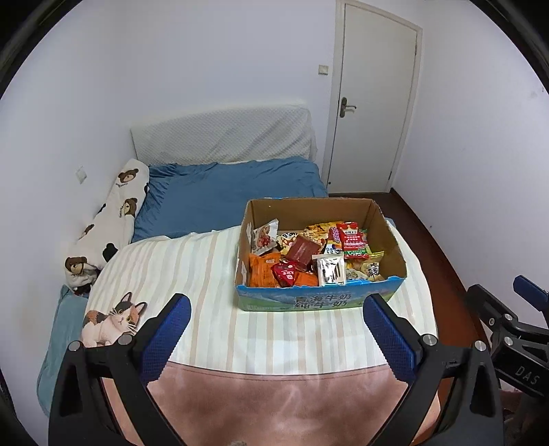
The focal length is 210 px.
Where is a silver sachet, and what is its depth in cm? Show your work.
Pixel: (330, 269)
Edges: (316, 271), (345, 268)
Span in the image = √((345 − 316)² + (271 − 268)²) = 29 px
True span ≈ 6.0 cm
Distance = focal length × true span ÷ span in the image = 210 × 6.0 ÷ 29 = 43.4 cm
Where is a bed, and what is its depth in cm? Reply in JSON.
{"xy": [213, 274], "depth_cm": 47.3}
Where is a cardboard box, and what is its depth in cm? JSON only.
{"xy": [391, 236], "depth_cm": 39.9}
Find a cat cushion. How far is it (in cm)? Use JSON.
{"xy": [109, 320], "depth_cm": 35.3}
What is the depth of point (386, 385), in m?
0.29
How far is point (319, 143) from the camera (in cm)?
161.6
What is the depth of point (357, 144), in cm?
163.6
